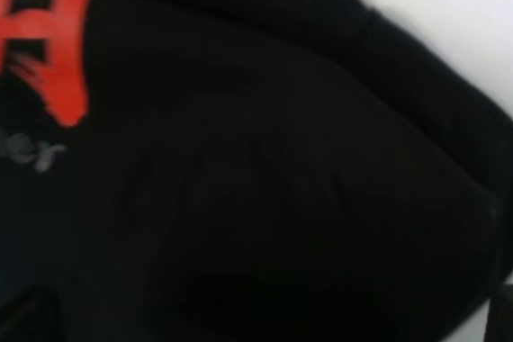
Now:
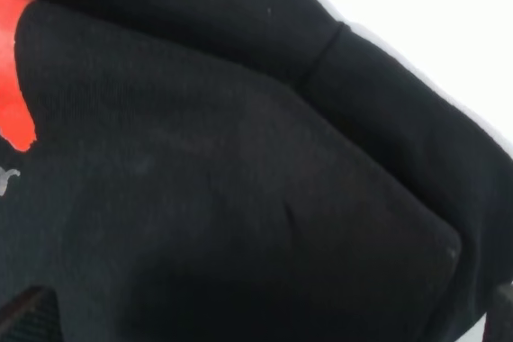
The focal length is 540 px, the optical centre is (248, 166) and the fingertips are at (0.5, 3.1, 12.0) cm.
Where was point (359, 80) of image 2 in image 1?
[389, 63]
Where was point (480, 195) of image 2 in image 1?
[501, 168]
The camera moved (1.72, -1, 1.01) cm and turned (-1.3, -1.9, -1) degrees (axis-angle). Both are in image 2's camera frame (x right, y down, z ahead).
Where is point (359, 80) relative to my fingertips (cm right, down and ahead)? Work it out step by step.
Same point in image 1: (389, 63)
Lens distortion: small
Corrected for the turn = (389, 63) rotated by (1.3, 1.9, 1) degrees = (411, 52)
Disparity in x = 411 - 359 = 52 px
Pixels from centre = 411 - 248 = 163 px
Depth = (focal length · move right - pixels from centre · move ahead) / disparity = (540 · 1.72 - 163 · 1.01) / 52 = (928.8 - 164.63) / 52 = 764.17 / 52 = 14.7 cm
Right of the camera = (x - centre x) · depth / focal length = (359 - 248) · 14.7 / 540 = 3.0 cm
Down from the camera = (y - centre y) · depth / focal length = (80 - 166) · 14.7 / 540 = -2.3 cm
From the fingertips = (right, down, depth) - fingertips = (3.0, -2.3, 14.7) - (0.5, 3.1, 12.0) = (2.5, -5.4, 2.7) cm
Between the fingers? no
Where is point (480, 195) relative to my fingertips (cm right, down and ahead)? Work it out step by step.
Same point in image 1: (501, 168)
Lens distortion: small
Corrected for the turn = (501, 168) rotated by (1.3, 1.9, 1) degrees = (523, 160)
Disparity in x = 523 - 480 = 43 px
Pixels from centre = 523 - 248 = 275 px
Depth = (focal length · move right - pixels from centre · move ahead) / disparity = (540 · 1.72 - 275 · 1.01) / 43 = (928.8 - 277.75) / 43 = 651.05 / 43 = 15.1 cm
Right of the camera = (x - centre x) · depth / focal length = (480 - 248) · 15.1 / 540 = 6.5 cm
Down from the camera = (y - centre y) · depth / focal length = (195 - 166) · 15.1 / 540 = 0.8 cm
From the fingertips = (right, down, depth) - fingertips = (6.5, 0.8, 15.1) - (0.5, 3.1, 12.0) = (6.0, -2.3, 3.1) cm
Between the fingers? no
